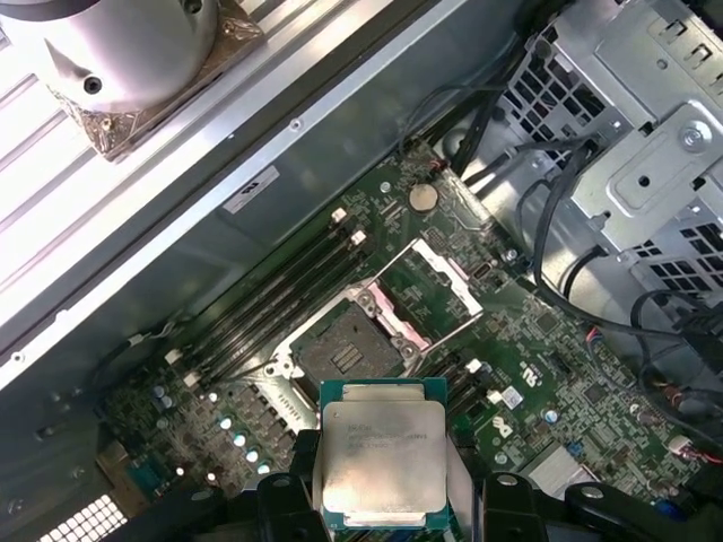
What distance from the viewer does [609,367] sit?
0.308 m

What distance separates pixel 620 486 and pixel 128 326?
333 mm

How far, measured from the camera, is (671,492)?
0.977 feet

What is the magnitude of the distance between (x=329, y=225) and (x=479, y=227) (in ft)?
0.348

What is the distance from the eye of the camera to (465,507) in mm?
121

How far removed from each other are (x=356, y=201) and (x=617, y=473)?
0.852 ft

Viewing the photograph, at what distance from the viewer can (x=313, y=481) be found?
0.126m

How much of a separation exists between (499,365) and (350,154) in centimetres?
17.5

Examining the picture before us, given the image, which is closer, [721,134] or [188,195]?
[188,195]

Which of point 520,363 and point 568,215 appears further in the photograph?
point 568,215

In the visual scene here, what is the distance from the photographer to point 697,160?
235 mm

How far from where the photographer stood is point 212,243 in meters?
0.230

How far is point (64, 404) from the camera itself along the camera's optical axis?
0.252 m

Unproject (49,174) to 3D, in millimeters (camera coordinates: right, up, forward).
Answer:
(-246, 81, 352)

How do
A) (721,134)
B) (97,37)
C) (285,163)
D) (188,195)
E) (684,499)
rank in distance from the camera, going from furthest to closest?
(684,499) → (97,37) → (721,134) → (285,163) → (188,195)

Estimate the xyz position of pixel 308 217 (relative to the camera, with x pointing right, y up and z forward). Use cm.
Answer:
(-3.5, 4.1, 31.6)

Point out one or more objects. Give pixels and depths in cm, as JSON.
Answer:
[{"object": "cpu cover", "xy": [420, 289], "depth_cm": 31.5}]

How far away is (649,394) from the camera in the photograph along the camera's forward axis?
29.2 cm
